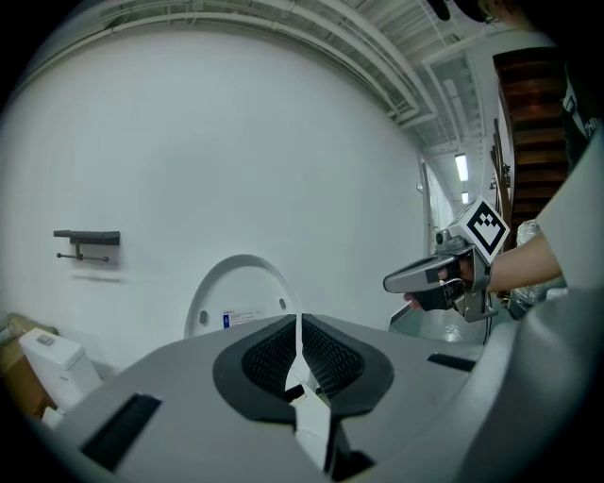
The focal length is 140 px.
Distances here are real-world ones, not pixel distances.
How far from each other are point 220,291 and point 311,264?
40.6 cm

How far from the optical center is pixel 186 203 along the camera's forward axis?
41.2cm

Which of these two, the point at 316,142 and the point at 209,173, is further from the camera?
the point at 316,142

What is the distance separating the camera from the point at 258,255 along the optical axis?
0.54 meters

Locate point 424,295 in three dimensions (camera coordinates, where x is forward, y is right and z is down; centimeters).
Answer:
(17.0, 18.7, 8.2)

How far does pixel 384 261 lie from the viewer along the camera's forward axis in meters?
0.99

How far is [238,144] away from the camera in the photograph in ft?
1.60

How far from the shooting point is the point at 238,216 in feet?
1.66

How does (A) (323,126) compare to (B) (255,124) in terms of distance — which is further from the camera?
(A) (323,126)

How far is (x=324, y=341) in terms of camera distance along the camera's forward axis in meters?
0.08

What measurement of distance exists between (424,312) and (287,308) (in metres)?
1.73

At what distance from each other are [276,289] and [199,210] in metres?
0.39

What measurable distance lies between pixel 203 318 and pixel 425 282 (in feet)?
1.70

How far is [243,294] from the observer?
437mm

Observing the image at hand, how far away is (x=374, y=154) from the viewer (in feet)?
3.08

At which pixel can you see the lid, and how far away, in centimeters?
(241, 293), 43.2 centimeters

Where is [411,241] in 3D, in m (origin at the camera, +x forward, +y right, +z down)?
(1.277, 1.157, -0.002)

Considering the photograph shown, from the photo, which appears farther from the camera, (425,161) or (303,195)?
(425,161)
